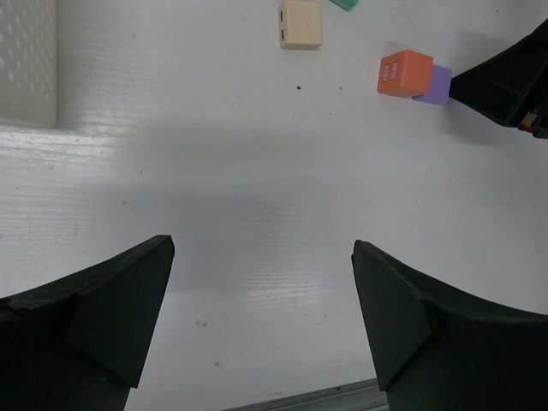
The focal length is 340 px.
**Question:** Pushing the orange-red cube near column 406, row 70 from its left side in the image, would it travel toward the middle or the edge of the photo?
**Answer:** the edge

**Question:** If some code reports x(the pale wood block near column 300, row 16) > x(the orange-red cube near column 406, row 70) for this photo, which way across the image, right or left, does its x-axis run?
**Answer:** left

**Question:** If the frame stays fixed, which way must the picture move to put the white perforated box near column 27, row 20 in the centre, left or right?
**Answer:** right

